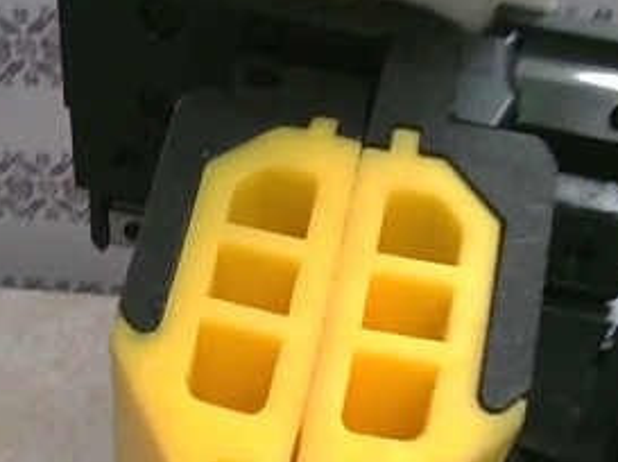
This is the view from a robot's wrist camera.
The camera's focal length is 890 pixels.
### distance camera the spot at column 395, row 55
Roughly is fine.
~13 cm.

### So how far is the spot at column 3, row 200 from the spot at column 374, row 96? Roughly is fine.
~78 cm.

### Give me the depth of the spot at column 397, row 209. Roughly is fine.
~12 cm.

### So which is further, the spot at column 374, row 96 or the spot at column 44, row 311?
The spot at column 44, row 311.

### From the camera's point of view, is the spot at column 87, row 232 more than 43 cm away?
Yes.

